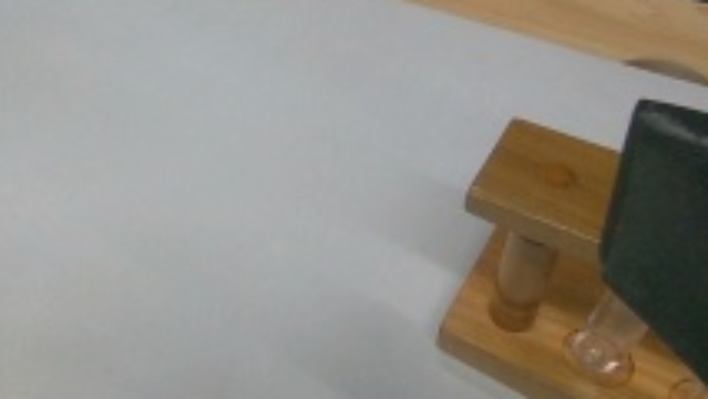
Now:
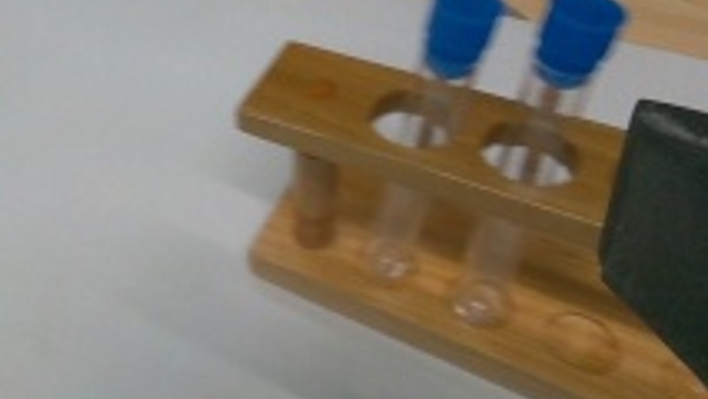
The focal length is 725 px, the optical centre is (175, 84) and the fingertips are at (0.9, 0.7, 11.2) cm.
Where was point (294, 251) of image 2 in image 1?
[491, 331]
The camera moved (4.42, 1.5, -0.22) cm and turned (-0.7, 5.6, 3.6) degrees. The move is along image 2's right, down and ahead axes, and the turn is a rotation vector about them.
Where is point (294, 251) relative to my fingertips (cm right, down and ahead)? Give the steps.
Same point in image 1: (491, 331)
Lens distortion: small
Without the rotation = (491, 331) rotated by (0.7, -5.6, -3.6) degrees = (423, 295)
Disparity in x = 423 - 294 = 129 px
Pixels from centre = 423 - 175 = 248 px
Depth = (focal length * move right - pixels from centre * move ahead) / disparity = (725 * 4.42 - 248 * (-0.22)) / 129 = (3204.5 - (-54.56)) / 129 = 3259.06 / 129 = 25.3 cm
Right of the camera = (x - centre x) * depth / focal length = (294 - 175) * 25.3 / 725 = 4.2 cm
Down from the camera = (y - centre y) * depth / focal length = (251 - 84) * 25.3 / 725 = 5.8 cm
From the fingertips = (right, down, depth) - fingertips = (4.2, 5.8, 25.3) - (0.9, 0.7, 11.2) = (3.3, 5.1, 14.1) cm
Would the fingertips close on that exact spot? no
